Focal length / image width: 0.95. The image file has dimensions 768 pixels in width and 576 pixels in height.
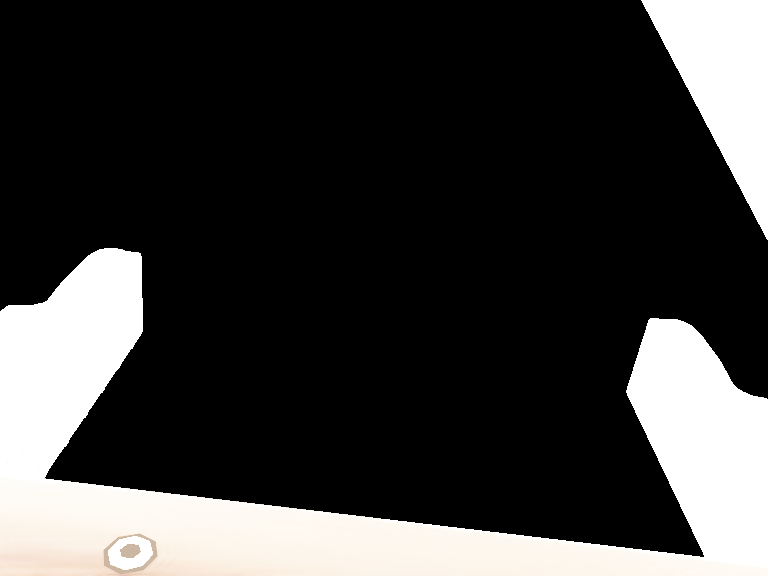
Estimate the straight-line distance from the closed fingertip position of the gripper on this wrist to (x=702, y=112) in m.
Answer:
1.72

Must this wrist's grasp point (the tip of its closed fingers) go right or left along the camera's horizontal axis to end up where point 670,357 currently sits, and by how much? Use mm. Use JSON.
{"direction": "right", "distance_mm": 56}

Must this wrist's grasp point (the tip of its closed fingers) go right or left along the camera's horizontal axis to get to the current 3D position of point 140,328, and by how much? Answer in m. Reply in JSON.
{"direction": "left", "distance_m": 0.056}

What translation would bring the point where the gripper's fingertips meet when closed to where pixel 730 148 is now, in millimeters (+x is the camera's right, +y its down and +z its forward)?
(777, -321, 1488)

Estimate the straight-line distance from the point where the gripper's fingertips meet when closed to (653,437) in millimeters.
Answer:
59

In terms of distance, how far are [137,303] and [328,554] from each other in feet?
0.33

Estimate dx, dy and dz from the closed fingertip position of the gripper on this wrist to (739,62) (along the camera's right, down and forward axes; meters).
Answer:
(0.750, -0.485, 1.391)

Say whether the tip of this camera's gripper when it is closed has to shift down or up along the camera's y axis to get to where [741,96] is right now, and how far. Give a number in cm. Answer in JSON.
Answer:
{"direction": "up", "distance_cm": 42.0}

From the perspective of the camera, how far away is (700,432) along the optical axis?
5.15 inches

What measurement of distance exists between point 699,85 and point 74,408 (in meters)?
1.76

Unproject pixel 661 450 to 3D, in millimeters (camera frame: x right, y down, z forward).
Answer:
(55, 32, 146)

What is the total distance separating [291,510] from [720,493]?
0.08m

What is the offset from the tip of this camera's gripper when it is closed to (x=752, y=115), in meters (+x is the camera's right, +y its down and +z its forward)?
(0.790, -0.379, 1.416)

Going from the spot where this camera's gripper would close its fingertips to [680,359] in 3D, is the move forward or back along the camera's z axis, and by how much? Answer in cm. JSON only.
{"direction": "back", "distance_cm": 1.9}

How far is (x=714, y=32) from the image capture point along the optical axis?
1571 mm

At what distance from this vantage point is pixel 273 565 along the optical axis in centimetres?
6.9

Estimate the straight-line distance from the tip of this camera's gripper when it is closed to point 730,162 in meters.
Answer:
1.72

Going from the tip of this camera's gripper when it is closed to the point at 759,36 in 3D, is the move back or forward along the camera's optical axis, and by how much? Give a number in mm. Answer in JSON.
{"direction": "forward", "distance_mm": 1336}

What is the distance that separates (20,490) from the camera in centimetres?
7.3

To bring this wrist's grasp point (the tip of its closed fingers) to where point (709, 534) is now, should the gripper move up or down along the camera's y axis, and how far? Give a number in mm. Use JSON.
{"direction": "down", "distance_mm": 33}
